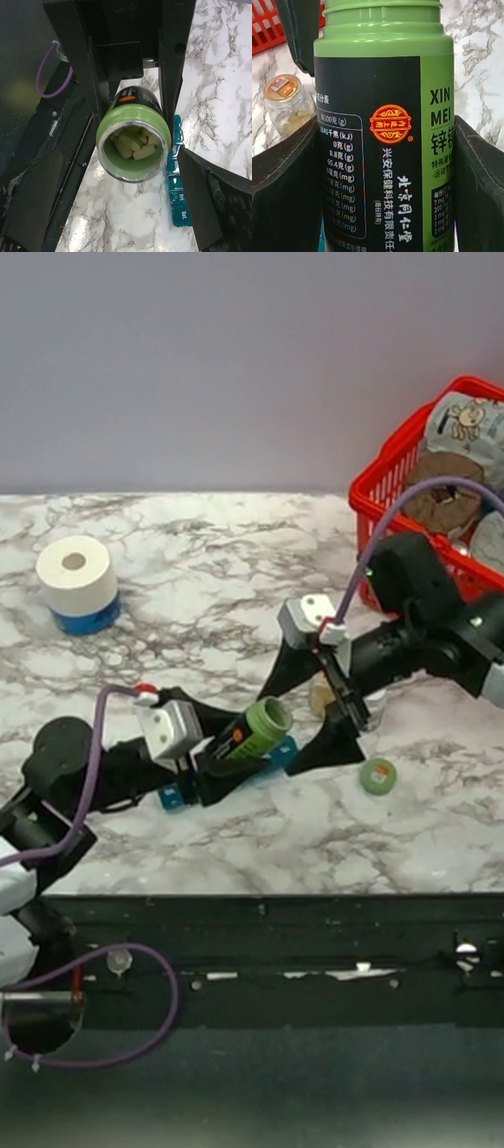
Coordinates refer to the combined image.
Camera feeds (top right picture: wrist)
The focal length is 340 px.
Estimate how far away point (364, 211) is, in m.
0.104
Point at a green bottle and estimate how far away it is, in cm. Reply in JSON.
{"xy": [384, 130], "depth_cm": 10.1}
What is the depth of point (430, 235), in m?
0.108
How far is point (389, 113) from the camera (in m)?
0.101
